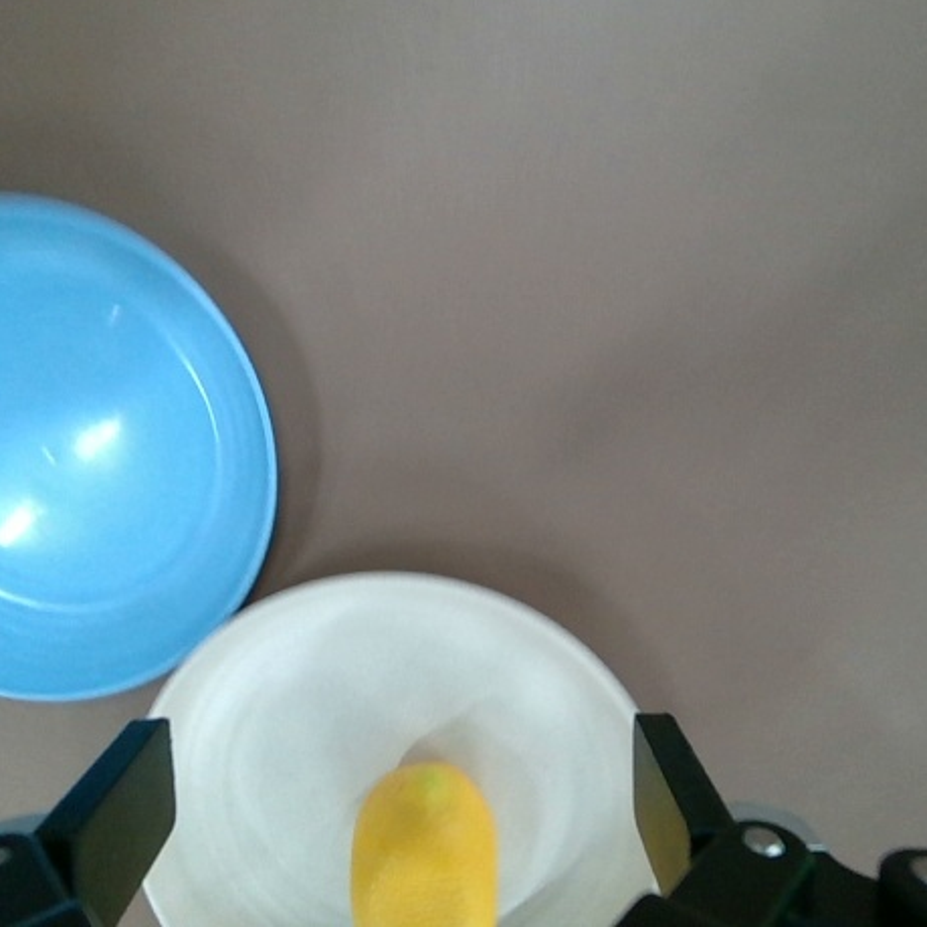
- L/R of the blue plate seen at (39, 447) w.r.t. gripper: left
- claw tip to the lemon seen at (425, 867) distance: 15.2 cm
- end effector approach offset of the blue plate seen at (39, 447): 15.7 cm
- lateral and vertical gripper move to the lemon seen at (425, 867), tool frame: right 0.1 cm, down 10.7 cm
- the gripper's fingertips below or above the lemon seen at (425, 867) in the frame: above
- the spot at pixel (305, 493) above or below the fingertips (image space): above
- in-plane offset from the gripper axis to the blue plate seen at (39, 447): left 15.6 cm, up 4.1 cm
